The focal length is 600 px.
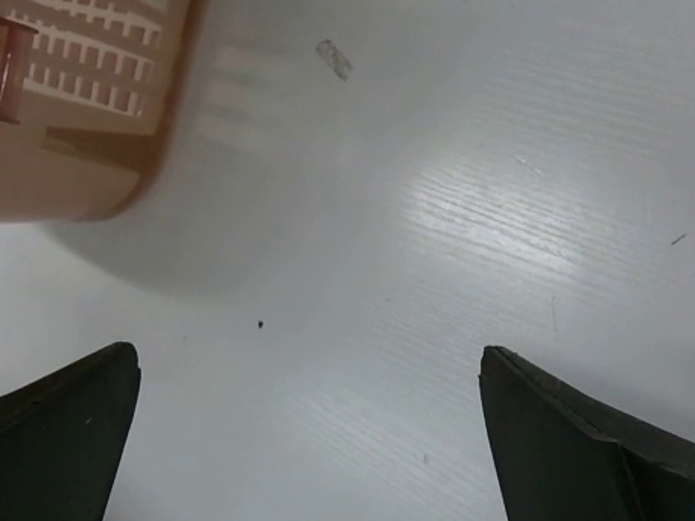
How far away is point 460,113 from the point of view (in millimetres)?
307

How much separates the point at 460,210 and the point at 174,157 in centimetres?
21.2

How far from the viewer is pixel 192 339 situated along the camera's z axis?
15.76 inches

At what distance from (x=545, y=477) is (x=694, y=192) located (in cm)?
19.8

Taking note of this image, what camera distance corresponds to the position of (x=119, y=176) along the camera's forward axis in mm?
391

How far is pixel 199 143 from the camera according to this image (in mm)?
400

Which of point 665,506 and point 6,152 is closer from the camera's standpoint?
point 665,506

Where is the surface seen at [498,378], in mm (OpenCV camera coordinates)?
(33, 26, 133)

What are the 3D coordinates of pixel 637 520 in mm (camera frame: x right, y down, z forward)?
(36, 32, 73)

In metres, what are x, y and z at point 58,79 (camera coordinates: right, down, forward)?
(-0.154, -0.096, 0.314)

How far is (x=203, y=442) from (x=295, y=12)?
0.281 m

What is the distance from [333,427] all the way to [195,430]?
112mm

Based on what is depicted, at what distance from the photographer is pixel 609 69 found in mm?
273

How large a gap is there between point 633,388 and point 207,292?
257mm

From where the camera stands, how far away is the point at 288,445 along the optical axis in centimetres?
35.7

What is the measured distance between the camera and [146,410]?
422 millimetres

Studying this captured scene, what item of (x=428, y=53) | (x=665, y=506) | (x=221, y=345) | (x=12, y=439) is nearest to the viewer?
(x=665, y=506)

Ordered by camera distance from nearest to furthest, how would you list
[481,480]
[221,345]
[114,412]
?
[114,412], [481,480], [221,345]

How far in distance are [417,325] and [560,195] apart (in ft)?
0.316

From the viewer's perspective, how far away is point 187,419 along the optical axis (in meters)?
0.401

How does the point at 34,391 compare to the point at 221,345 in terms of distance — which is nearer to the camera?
the point at 34,391

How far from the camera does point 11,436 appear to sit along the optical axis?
0.291 ft

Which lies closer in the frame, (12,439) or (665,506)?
(665,506)
